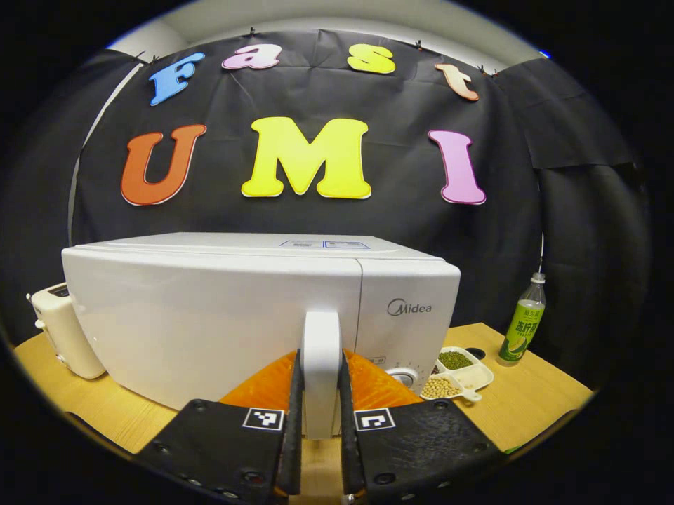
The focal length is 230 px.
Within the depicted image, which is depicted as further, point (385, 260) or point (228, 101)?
point (228, 101)

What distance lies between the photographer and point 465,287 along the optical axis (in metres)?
0.587

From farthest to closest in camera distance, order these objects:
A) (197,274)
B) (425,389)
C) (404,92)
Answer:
(404,92)
(425,389)
(197,274)

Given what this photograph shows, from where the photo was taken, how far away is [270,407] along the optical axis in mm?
73

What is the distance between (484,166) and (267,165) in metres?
0.677

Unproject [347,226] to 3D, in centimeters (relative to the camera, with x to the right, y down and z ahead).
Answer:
(2.7, -7.4, 55.4)

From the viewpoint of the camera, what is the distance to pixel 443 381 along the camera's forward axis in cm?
26.5

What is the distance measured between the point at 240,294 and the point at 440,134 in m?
0.732

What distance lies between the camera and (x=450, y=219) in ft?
1.871

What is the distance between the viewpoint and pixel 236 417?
57 millimetres

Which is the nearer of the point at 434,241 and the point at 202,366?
the point at 202,366

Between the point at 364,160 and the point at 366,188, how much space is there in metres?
0.092

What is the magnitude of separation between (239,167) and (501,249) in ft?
2.689

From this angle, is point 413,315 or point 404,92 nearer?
point 413,315

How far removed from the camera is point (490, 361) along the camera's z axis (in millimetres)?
301

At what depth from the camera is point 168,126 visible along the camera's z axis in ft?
1.446

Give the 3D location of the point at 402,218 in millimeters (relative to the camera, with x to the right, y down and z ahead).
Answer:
(171, -100, 560)

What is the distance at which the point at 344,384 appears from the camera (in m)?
0.094

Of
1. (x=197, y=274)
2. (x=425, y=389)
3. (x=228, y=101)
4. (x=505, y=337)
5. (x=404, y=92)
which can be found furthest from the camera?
(x=404, y=92)

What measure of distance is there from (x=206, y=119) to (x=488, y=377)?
0.957 metres

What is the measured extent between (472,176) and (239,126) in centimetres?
71.2

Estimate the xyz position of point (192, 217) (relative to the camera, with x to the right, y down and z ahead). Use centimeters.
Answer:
(-37.4, -10.5, 48.8)

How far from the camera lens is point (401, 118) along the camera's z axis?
554mm
